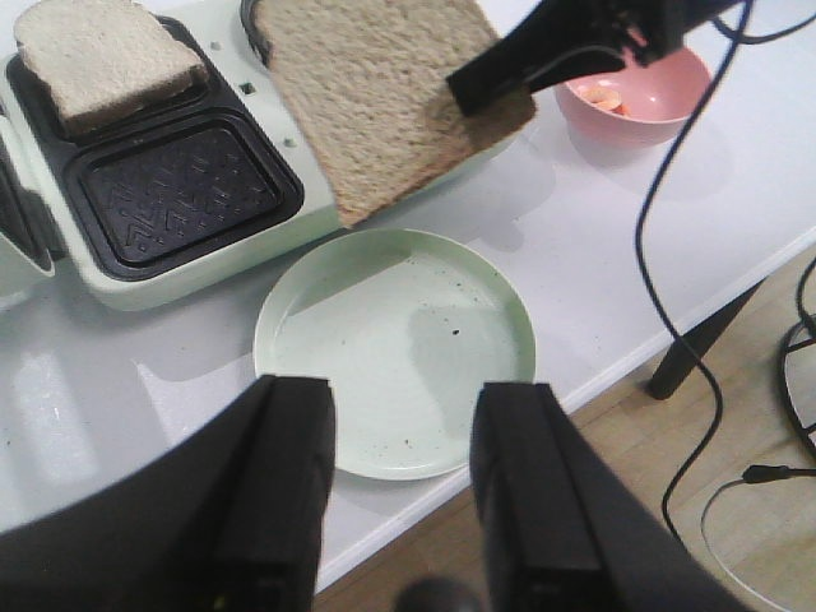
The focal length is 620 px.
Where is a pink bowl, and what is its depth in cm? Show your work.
Position in the image: (661, 92)
Edge pixels: (575, 127), (709, 74)
Size in the image = sqrt((709 - 575)**2 + (127 - 74)**2) = 144 px
Actual size ~ 12.5 cm
Depth = focal length * actual size / size in the image = 620 * 12.5 / 144 = 53.8 cm
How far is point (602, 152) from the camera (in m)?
0.558
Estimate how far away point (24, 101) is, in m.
0.456
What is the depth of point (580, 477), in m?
0.087
